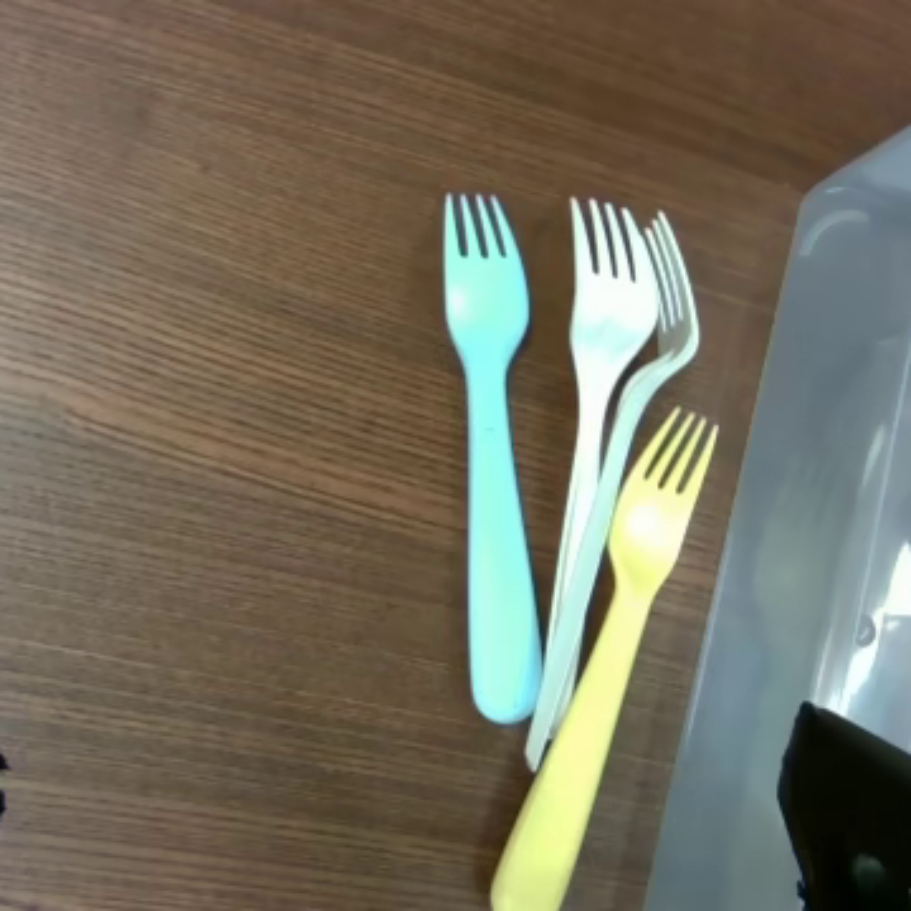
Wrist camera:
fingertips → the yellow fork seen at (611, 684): 168 mm
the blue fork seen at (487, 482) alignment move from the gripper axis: right: 28 mm / down: 42 mm
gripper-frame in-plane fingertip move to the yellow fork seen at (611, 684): right: 65 mm / down: 97 mm
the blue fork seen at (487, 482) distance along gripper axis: 146 mm
